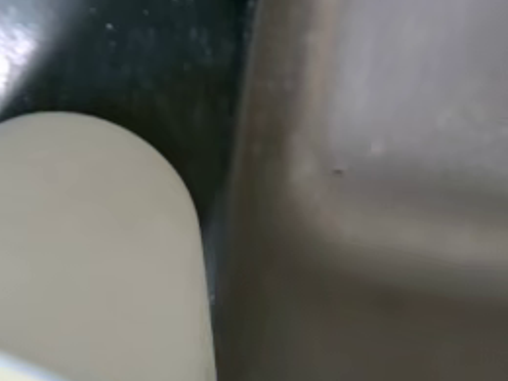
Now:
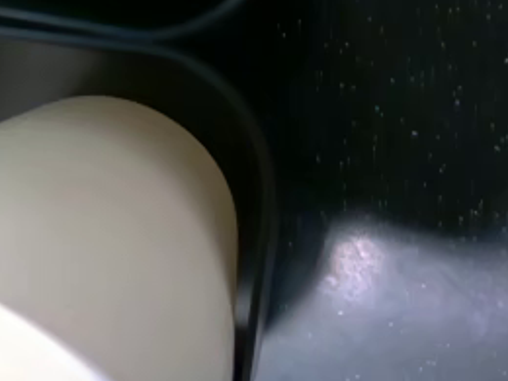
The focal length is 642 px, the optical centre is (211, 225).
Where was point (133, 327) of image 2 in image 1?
moved
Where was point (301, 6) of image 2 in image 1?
moved
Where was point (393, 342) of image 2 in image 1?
out of view
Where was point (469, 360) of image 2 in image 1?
out of view
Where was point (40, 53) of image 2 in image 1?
out of view
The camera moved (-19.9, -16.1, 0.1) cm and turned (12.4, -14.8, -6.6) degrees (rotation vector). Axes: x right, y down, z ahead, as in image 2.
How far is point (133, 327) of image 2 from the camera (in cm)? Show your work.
Same point in image 1: it moved, so can't triangulate
Depth by eye ≈ 7.3 cm
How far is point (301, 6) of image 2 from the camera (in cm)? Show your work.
Same point in image 1: it moved, so can't triangulate
Depth by eye ≈ 12.7 cm
